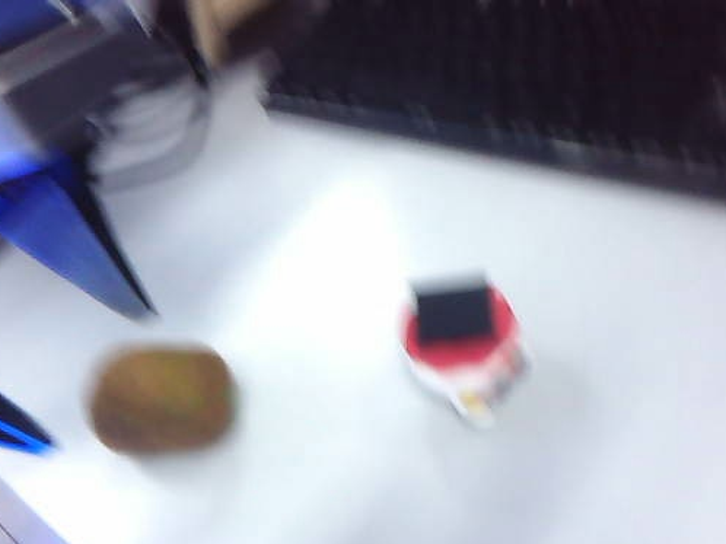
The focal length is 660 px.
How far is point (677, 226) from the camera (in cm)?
36.4
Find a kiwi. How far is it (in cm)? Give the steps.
Pixel: (162, 400)
Edge pixels: (90, 402), (232, 398)
Size in pixels = sqrt((232 - 90)^2 + (402 - 398)^2) = 142 px
Real size ≈ 6.6 cm
Distance from the camera = focal length * real size / size in pixels = 660 * 6.6 / 142 = 30.7 cm
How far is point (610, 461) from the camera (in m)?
0.294
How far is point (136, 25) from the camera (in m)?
0.521
